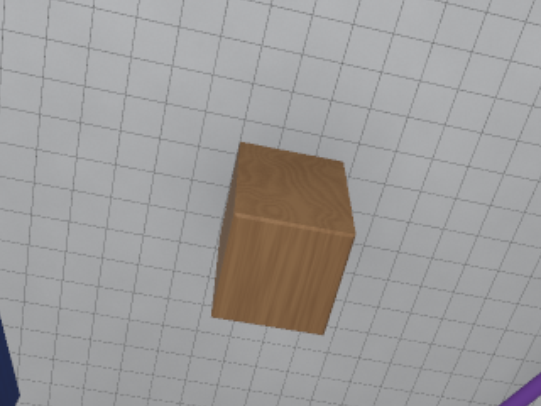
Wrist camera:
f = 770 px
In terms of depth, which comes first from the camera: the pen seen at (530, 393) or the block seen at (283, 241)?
block
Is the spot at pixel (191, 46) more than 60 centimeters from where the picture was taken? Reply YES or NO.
NO
